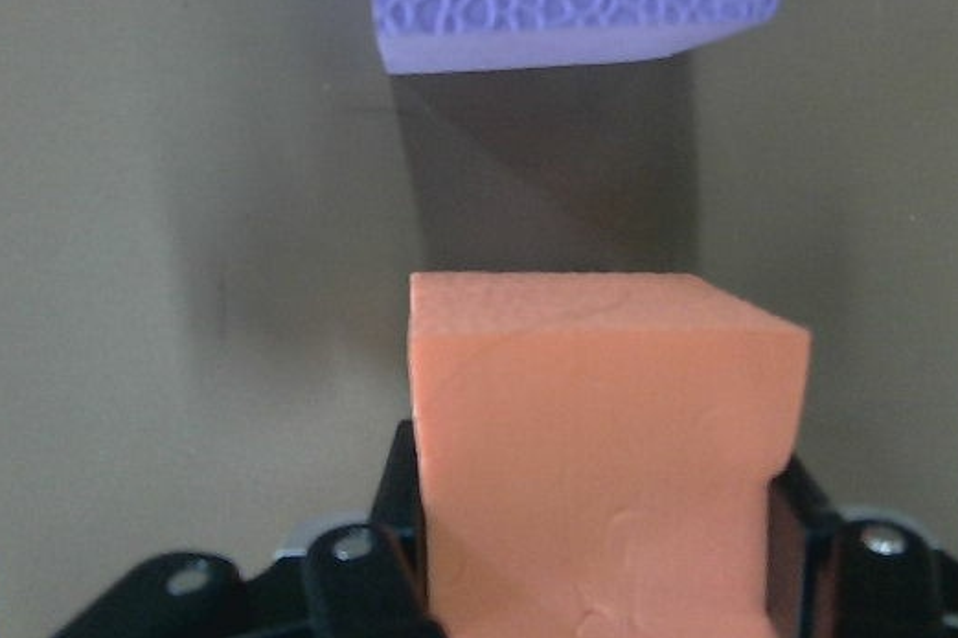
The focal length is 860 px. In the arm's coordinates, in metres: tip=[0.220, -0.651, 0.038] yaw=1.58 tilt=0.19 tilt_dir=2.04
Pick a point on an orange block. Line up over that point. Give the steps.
Orange block: pixel (607, 414)
Spot straight below the gripper: (588, 463)
Gap right in the image ≈ -0.003 m
Gap up in the image ≈ 0.019 m
Image right, in the arm's axes = (cos(yaw), sin(yaw)) = (cos(1.58), sin(1.58)) = (-0.009, 1.000)
Image up, in the arm's axes = (-sin(yaw), cos(yaw)) = (-1.000, -0.009)
Move = gap right × image right + gap up × image up = -0.003 × (-0.009, 1.000) + 0.019 × (-1.000, -0.009) = (-0.019, -0.003) m
Goal = tip + move = (0.220, -0.651) + (-0.019, -0.003) = (0.201, -0.654) m
Length of the move = √((-0.019)² + (-0.003)²) = 0.019 m
Already lined up (within 0.02 m)? 0.019 < 0.02, so yes
